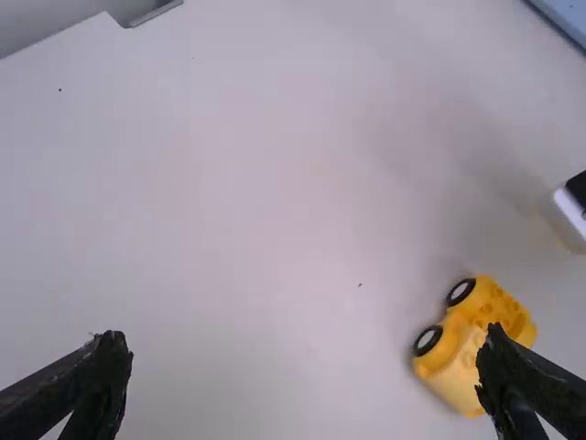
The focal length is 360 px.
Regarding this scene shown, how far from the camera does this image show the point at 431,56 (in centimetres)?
36.9

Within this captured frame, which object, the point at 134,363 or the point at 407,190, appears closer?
the point at 134,363

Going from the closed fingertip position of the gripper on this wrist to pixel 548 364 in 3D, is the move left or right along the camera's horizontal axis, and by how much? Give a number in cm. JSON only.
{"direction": "right", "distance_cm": 5.1}

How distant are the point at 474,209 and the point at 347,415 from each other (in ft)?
0.67

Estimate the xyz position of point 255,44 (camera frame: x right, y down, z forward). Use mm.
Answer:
(-43, -171, 340)

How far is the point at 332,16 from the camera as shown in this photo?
0.37 metres

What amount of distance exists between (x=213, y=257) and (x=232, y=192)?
54 millimetres

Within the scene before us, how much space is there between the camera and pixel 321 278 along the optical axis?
27.7 cm

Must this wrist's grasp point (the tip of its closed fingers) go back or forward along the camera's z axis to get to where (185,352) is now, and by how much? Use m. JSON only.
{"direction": "forward", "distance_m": 0.151}

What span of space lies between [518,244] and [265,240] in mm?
223

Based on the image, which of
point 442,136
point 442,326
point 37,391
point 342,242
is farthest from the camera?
point 442,136

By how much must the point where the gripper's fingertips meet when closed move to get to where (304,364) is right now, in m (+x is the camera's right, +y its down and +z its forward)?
(0.002, 0.066, 0.160)

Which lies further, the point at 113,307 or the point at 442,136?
the point at 442,136

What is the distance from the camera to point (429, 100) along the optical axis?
0.35 metres

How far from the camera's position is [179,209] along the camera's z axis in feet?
0.91

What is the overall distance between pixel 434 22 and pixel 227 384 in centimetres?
40.9

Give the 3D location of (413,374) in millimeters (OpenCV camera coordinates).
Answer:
(84, 112, 265)

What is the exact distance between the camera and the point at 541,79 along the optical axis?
1.257 ft

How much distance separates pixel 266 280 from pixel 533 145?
29.5 cm

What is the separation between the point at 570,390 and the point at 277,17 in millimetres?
381

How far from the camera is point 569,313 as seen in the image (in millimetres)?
300

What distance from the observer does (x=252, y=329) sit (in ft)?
0.84

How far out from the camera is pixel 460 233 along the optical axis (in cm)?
30.8

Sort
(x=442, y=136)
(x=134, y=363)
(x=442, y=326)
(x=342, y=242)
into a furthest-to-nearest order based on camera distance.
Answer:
(x=442, y=136)
(x=342, y=242)
(x=442, y=326)
(x=134, y=363)

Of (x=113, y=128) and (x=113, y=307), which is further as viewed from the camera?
(x=113, y=128)

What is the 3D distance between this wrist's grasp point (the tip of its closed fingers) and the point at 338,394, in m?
0.18

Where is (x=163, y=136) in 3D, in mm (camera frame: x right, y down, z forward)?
(-114, -72, 295)
